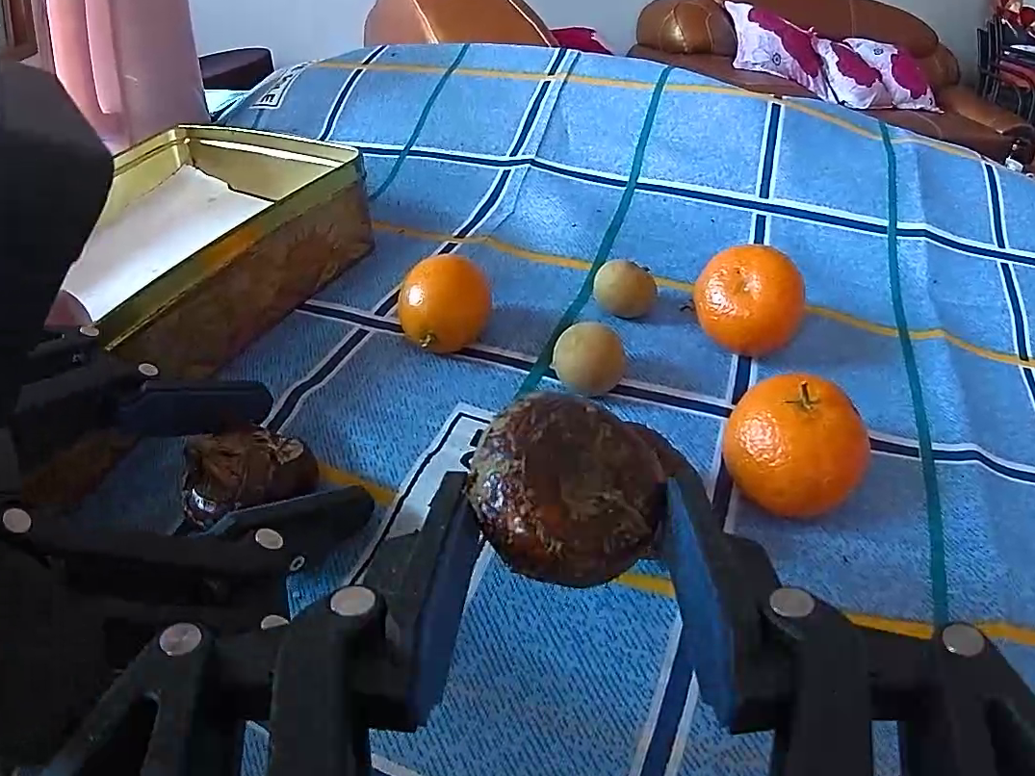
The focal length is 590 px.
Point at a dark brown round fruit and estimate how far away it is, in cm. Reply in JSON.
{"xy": [567, 501], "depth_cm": 10.3}
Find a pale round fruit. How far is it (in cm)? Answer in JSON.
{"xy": [588, 353], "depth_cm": 20.9}
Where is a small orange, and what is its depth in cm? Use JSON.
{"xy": [797, 440], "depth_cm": 16.3}
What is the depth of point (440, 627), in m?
0.08
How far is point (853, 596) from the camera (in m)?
0.15
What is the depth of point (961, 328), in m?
0.25
